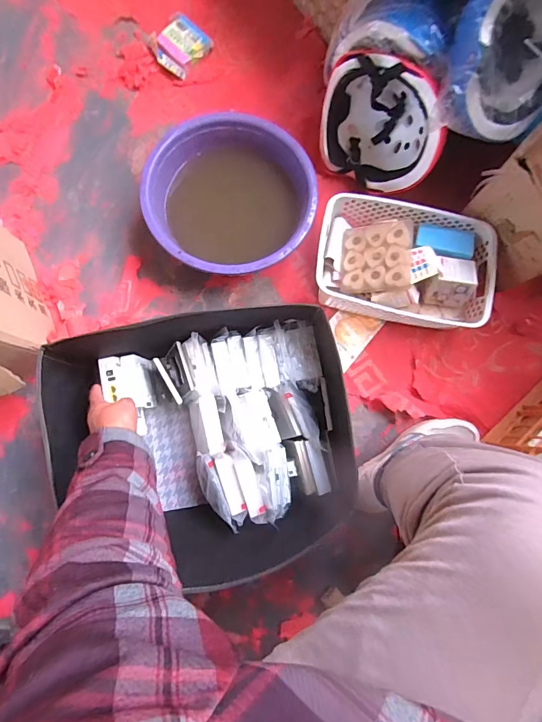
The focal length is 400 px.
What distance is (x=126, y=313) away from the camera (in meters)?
0.743

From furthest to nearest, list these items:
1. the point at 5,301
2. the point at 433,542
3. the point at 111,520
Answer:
the point at 5,301, the point at 111,520, the point at 433,542

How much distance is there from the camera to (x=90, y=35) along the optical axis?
2.724 feet

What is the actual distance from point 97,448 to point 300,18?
952 mm

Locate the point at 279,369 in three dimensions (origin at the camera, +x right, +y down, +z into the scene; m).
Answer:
(0.014, 0.014, 0.637)

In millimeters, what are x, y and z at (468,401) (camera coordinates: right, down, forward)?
(366, 75, 736)

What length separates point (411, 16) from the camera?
0.591 m

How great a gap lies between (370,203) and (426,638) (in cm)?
65.4

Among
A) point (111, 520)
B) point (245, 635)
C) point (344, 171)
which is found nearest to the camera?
point (111, 520)

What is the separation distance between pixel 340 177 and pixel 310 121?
5.91 inches

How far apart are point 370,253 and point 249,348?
0.280m

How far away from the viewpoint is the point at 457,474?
326 millimetres

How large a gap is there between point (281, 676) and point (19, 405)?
0.671 metres

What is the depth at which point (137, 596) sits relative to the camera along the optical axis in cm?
25.3

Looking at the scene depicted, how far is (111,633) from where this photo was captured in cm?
21.4

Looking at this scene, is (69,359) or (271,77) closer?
(69,359)

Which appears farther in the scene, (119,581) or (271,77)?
(271,77)

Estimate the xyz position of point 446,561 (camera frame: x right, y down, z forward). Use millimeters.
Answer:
(123, 140, 278)

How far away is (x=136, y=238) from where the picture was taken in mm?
775

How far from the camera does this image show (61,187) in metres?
0.788

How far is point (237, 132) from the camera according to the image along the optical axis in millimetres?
720

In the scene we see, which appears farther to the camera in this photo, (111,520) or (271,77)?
(271,77)

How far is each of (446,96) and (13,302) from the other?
71.7cm
